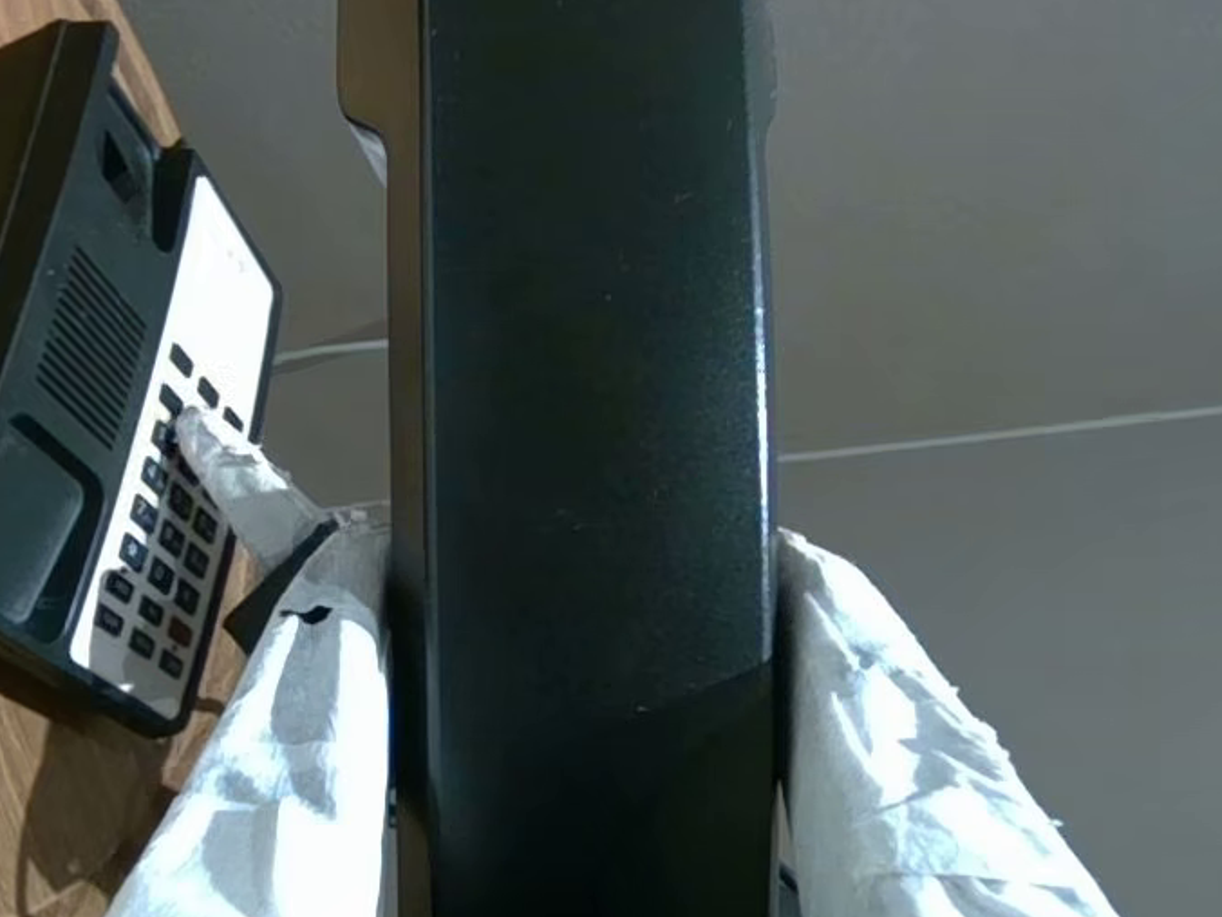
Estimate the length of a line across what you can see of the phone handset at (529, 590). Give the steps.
True size: about 3.1 cm
Edges: (392, 592), (770, 589)
Size in pixels = sqrt((770 - 392)^2 + (592 - 589)^2) = 378 px
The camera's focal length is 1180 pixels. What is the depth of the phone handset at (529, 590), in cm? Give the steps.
Distance = focal length * true size / size in pixels = 1180 * 3.1 / 378 = 9.7 cm
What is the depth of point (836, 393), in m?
1.004
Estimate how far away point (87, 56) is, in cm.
39.0
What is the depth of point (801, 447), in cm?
109.1
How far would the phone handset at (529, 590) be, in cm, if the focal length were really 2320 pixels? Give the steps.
Distance = focal length * true size / size in pixels = 2320 * 3.1 / 378 = 19.0 cm
